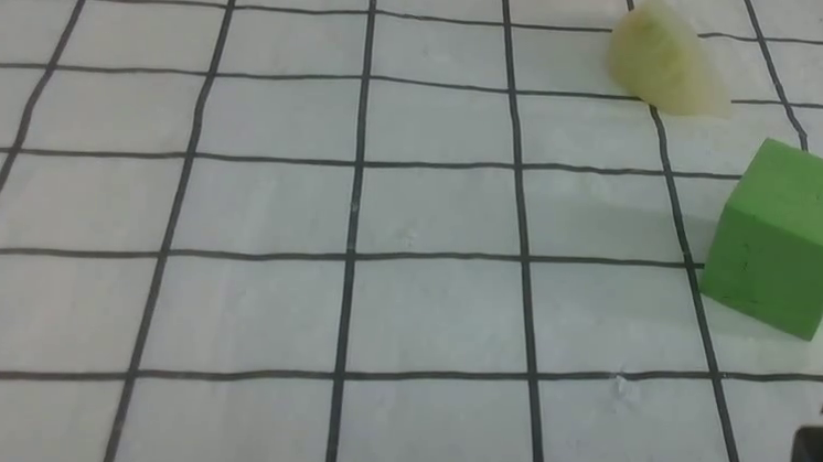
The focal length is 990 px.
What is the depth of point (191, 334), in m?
0.248
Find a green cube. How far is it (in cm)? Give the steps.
Location: (801, 204)
Edges: (751, 315), (821, 159)
Size in pixels = √((821 − 751)² + (315 − 159)²) = 171 px
True size ≈ 4.7 cm
Distance = focal length × true size ÷ size in pixels = 990 × 4.7 ÷ 171 = 27.2 cm
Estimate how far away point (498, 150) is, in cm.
31.2
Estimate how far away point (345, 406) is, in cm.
23.9
